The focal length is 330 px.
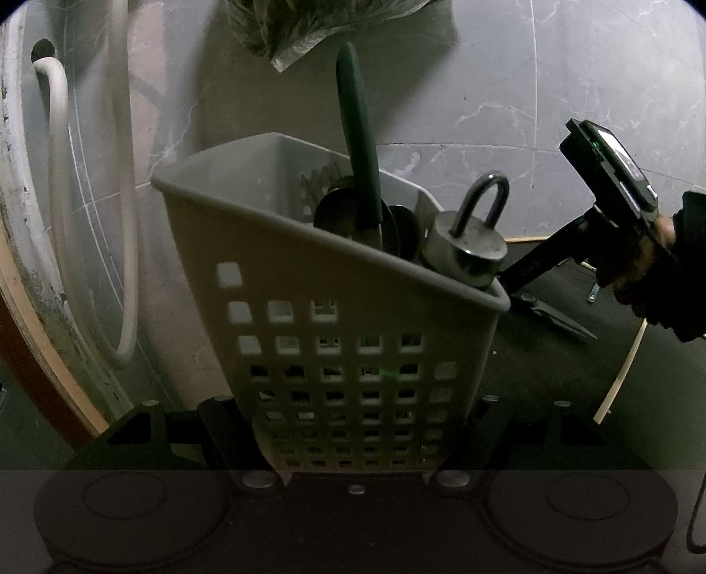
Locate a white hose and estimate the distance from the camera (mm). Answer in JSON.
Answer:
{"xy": [129, 220], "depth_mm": 312}

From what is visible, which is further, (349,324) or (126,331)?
(126,331)

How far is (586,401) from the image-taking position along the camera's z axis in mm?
205

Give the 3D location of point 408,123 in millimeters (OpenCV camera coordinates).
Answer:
(61, -201, 349)

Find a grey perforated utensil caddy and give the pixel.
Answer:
(335, 309)

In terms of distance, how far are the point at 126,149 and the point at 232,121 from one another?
12.5 cm

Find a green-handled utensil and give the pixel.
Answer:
[356, 146]

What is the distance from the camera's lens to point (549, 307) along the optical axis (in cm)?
30.3

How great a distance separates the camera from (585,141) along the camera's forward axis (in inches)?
6.28

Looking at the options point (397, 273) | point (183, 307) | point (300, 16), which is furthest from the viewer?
point (183, 307)

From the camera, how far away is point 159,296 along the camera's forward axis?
41.2cm

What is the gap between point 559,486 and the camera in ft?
0.151

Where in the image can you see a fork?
(322, 180)

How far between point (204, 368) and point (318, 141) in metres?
0.385

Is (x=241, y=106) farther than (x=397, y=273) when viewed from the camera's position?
Yes

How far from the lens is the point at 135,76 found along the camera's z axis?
26.0 centimetres

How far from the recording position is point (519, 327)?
0.937ft

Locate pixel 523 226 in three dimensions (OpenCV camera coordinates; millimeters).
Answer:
(250, -101, 442)

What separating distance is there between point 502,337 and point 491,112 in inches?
11.24

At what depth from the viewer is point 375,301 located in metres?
0.068

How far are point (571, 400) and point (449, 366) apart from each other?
20.5 centimetres
